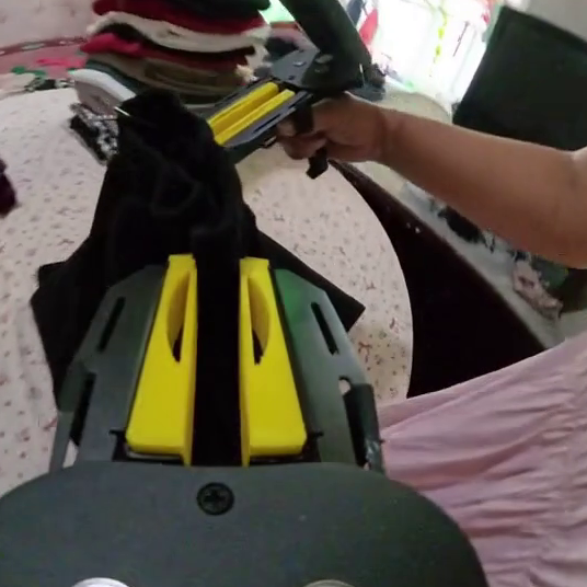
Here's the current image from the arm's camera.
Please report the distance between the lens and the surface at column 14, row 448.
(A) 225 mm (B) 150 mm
A
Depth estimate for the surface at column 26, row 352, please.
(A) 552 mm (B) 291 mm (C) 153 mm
B
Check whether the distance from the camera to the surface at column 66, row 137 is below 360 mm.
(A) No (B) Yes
A
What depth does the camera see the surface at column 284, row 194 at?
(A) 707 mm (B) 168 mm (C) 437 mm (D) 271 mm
A
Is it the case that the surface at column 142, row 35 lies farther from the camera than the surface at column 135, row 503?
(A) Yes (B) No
A
